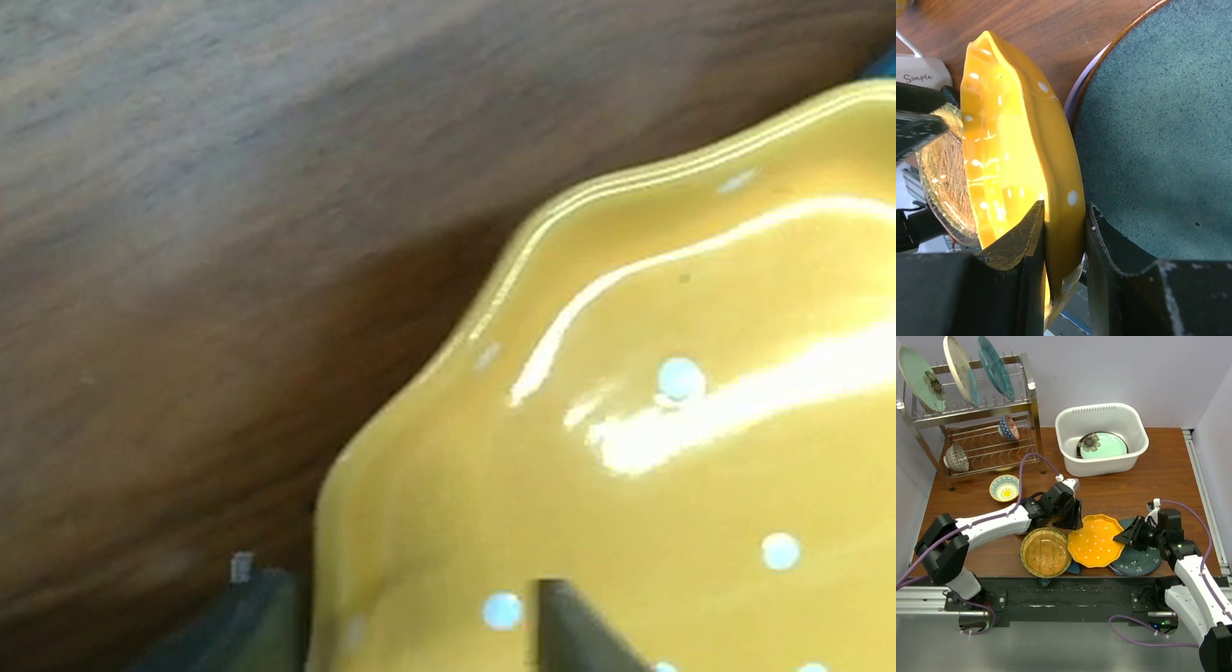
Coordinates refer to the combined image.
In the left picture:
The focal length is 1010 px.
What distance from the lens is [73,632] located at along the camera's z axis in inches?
7.97

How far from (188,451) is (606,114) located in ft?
0.388

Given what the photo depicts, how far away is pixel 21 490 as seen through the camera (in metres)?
0.195

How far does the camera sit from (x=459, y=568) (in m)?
0.170

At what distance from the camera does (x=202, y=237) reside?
0.661 feet

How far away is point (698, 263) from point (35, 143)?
0.396ft

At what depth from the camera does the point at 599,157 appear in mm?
233

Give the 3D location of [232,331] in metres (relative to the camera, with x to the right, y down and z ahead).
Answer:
(-0.044, -0.001, 0.206)

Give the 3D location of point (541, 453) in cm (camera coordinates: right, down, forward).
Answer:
(1.6, 2.0, 17.1)

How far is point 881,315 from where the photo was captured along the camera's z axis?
17.0 centimetres

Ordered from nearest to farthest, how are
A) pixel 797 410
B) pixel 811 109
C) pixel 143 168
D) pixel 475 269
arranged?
pixel 811 109 → pixel 797 410 → pixel 143 168 → pixel 475 269

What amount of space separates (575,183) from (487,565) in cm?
9.7

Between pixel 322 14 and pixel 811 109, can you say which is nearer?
pixel 811 109

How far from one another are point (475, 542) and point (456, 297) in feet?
0.228

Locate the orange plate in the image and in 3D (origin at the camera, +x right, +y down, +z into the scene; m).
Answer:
(811,477), at (0.065, 0.025, 0.176)

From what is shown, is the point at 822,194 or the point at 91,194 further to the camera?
the point at 91,194

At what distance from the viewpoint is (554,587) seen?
5.16 inches

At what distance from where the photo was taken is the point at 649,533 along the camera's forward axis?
0.176 meters
